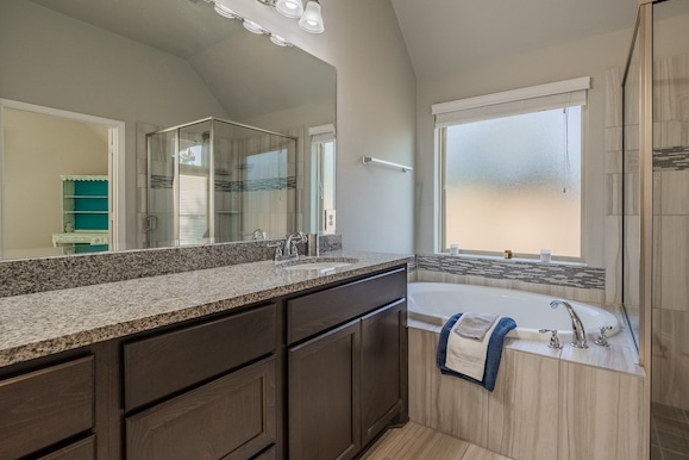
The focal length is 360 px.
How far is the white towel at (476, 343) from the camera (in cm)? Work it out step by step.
Endpoints: (479, 314), (461, 374)
Physical size ≈ 30.5 cm
Size in pixels = √((479 - 461)² + (374 - 314)²) = 63 px
Depth = focal length · physical size / size in pixels = 360 · 30.5 / 63 = 174.3 cm
